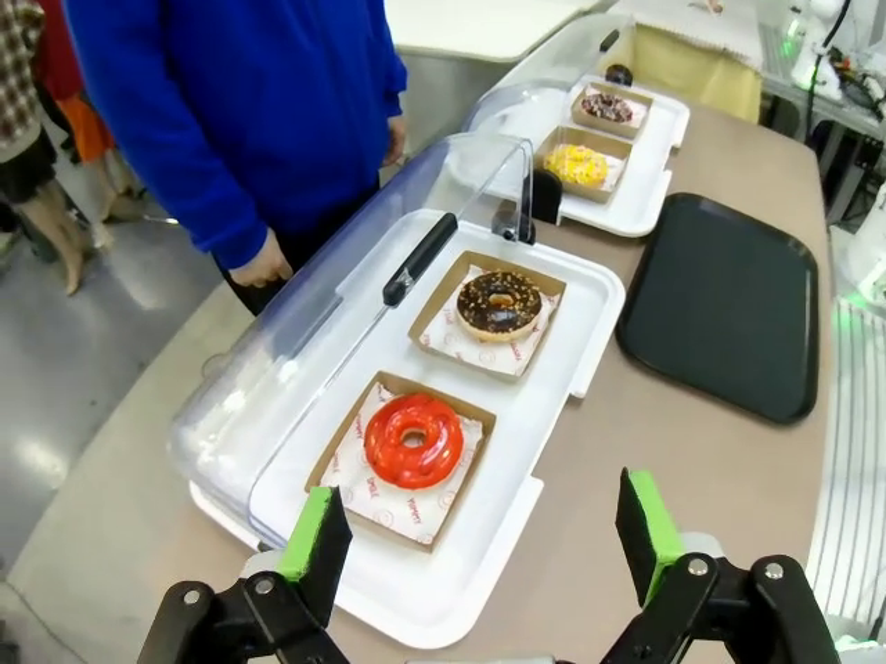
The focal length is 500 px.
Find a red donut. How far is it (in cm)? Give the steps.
Position in the image: (407, 466)
Endpoints: (364, 441), (463, 441)
Size in pixels = 463 - 364 = 99 px
Real size ≈ 9.0 cm
Distance from the camera = focal length * real size / size in pixels = 500 * 9.0 / 99 = 45.5 cm
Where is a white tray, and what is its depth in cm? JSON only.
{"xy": [422, 598], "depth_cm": 39.0}
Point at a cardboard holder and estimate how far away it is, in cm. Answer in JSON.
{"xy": [402, 386], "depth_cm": 49.3}
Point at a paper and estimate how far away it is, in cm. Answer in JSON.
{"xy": [417, 515], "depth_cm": 43.7}
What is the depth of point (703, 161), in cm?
75.5
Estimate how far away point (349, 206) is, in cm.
81.3
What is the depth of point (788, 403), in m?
0.48
